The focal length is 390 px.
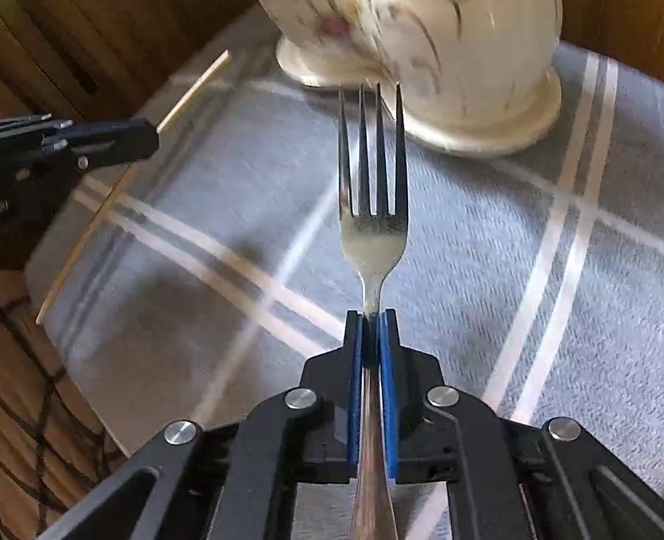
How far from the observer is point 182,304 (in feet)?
0.666

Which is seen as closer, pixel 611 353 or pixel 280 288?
pixel 611 353

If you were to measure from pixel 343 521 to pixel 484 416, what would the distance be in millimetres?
106

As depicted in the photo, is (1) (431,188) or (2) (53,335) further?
(2) (53,335)

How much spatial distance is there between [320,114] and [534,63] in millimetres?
139

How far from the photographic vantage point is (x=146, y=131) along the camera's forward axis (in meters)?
0.162

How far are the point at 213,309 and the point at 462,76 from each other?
163 mm

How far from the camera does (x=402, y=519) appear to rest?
13.4 centimetres

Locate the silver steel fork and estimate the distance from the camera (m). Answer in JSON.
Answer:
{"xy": [373, 220], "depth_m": 0.131}

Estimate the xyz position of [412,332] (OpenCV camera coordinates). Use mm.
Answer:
(35, 28, 165)

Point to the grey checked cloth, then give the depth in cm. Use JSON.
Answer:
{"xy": [591, 259], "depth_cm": 15.1}

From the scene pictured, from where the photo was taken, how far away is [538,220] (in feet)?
0.543

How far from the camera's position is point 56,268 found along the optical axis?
0.250 m

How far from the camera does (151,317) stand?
0.673ft

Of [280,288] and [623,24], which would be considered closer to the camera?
[280,288]

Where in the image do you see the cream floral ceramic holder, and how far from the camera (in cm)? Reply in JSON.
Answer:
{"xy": [434, 7], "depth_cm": 10.9}

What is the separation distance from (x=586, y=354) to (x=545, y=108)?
0.121 meters

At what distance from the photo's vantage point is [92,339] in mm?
212

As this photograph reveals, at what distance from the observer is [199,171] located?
0.239 meters

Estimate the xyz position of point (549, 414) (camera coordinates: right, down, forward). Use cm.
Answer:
(8.8, 6.2, 13.3)
